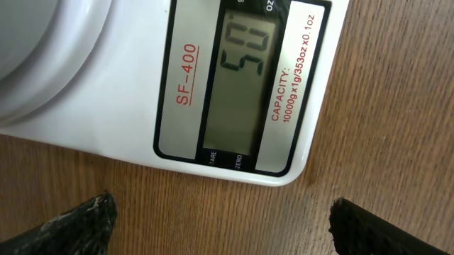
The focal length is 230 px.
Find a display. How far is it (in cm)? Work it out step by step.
Location: (250, 30)
Endpoints: (228, 150), (252, 14)
Size in the image = sqrt((252 - 228)^2 + (150 - 14)^2) = 138 px
Real size ≈ 5.2 cm
Distance from the camera = focal length * real size / size in the image = 230 * 5.2 / 138 = 8.7 cm
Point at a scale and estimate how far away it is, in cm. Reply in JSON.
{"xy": [235, 64], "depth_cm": 8.6}
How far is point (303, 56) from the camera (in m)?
0.085
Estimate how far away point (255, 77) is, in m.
0.087
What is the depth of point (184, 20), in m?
0.082
